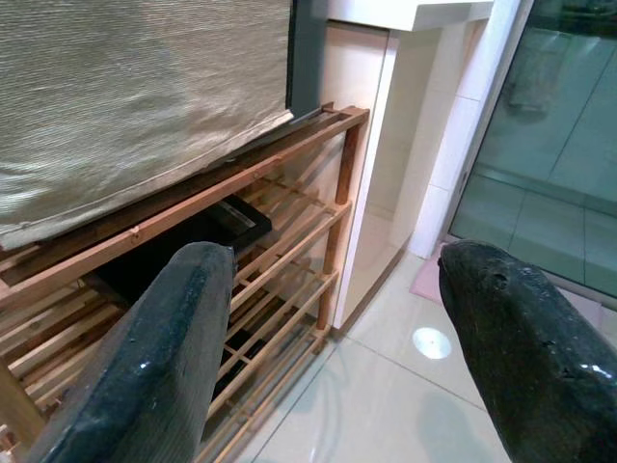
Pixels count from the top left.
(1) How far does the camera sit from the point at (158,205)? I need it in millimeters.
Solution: About 369 mm
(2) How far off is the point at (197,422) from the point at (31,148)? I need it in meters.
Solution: About 0.27 m
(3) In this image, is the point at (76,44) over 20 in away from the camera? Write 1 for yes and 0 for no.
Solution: 0
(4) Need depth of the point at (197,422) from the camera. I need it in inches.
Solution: About 3 in
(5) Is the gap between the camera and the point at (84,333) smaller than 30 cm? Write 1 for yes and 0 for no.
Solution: 0
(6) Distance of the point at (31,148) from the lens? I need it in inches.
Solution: About 10 in
